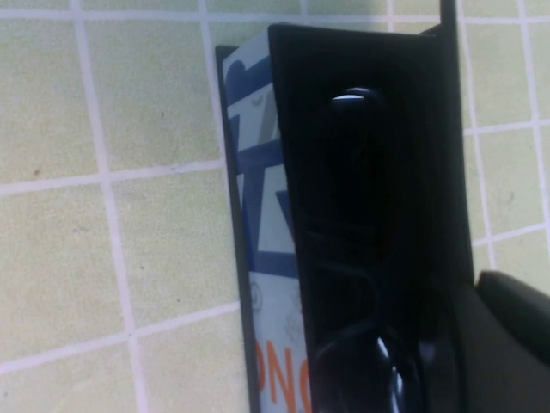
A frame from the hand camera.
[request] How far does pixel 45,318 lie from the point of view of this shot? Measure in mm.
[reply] About 151mm.
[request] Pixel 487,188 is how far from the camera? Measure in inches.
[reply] About 9.2in.
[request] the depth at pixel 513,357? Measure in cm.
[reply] About 8.2cm.
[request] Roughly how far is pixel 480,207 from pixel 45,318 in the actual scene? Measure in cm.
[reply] About 17.8cm.
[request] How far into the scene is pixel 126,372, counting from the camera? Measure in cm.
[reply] About 16.1cm.
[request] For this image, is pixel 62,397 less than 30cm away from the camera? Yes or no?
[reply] Yes.
